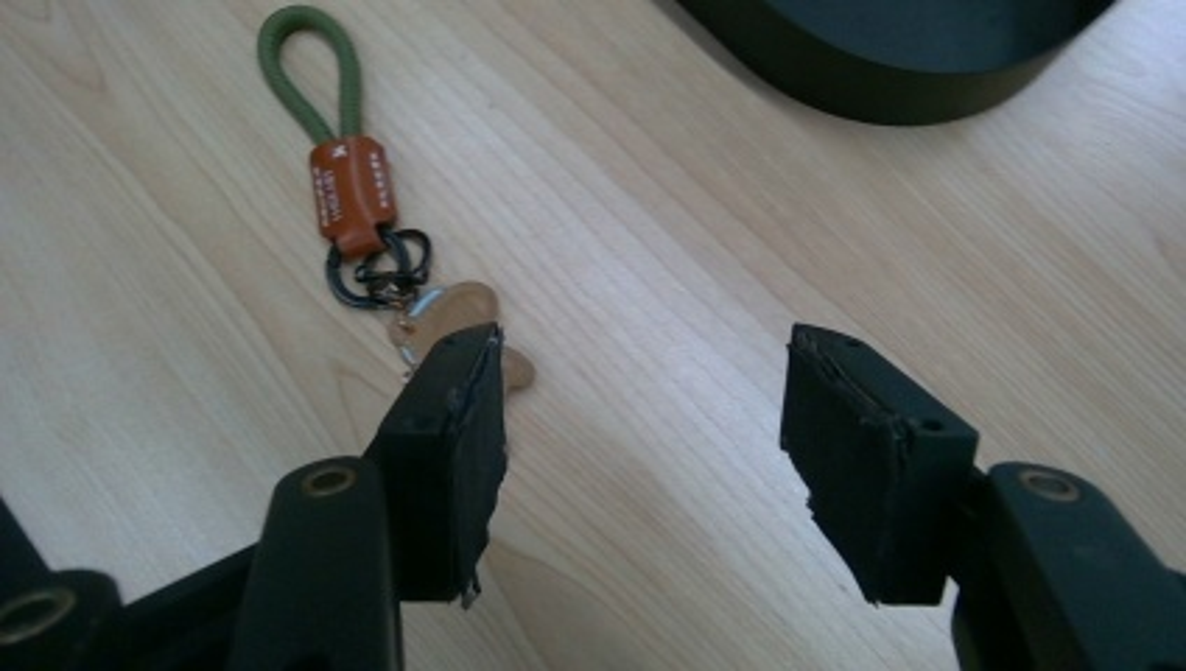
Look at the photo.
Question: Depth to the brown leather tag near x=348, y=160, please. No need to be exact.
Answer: 0.20 meters

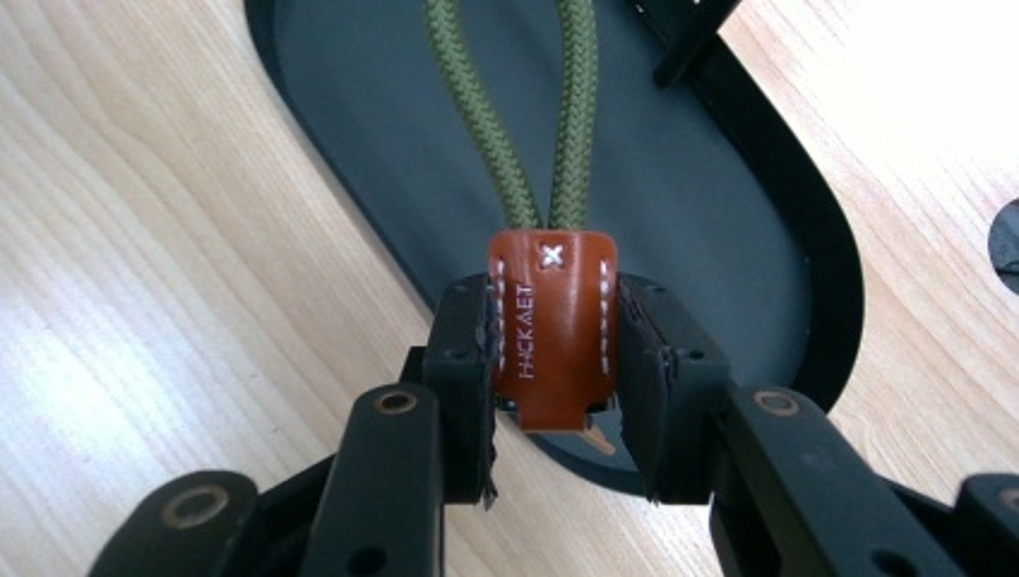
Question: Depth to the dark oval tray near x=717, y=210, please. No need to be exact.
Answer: 0.23 meters

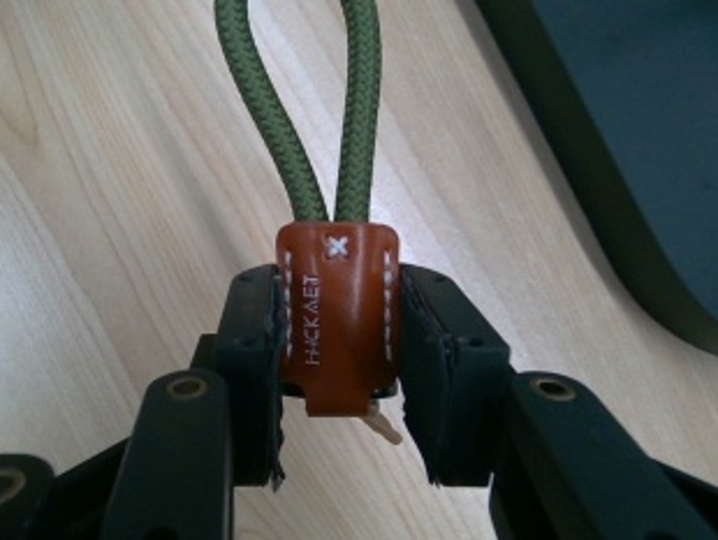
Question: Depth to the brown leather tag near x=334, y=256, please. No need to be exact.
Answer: 0.08 meters

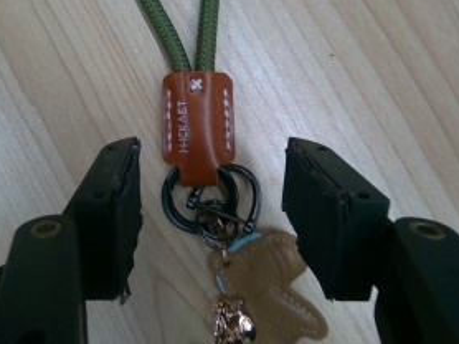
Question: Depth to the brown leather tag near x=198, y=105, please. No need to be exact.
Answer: 0.12 meters

